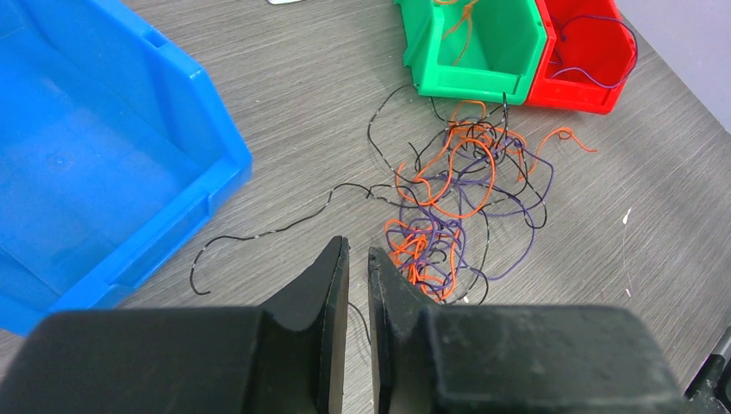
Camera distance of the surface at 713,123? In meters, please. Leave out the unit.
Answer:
0.526
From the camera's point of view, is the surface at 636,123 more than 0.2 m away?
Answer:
yep
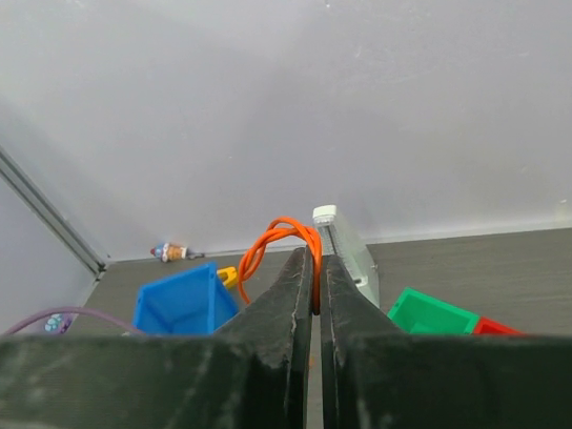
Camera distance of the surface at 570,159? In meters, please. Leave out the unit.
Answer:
0.702
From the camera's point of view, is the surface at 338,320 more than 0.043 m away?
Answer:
yep
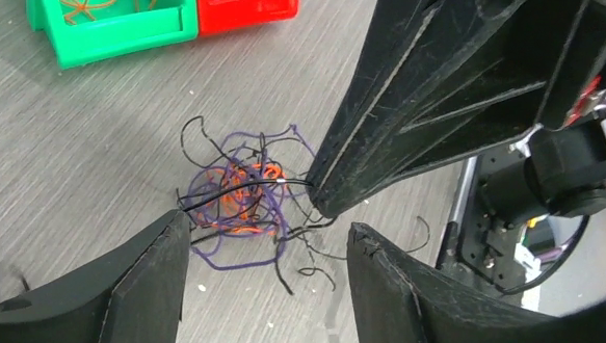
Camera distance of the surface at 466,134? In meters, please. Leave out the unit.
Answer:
0.158
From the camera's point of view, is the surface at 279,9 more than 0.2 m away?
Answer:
yep
